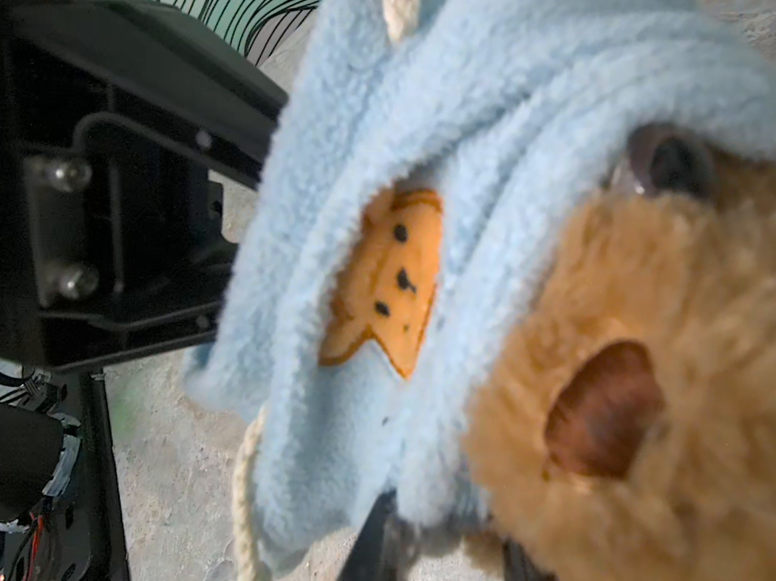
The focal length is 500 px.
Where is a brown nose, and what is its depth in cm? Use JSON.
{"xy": [610, 404], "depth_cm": 6.2}
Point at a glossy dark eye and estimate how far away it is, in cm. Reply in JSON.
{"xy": [664, 164], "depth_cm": 6.4}
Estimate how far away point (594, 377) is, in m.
0.063
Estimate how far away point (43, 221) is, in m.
0.089
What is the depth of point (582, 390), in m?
0.064
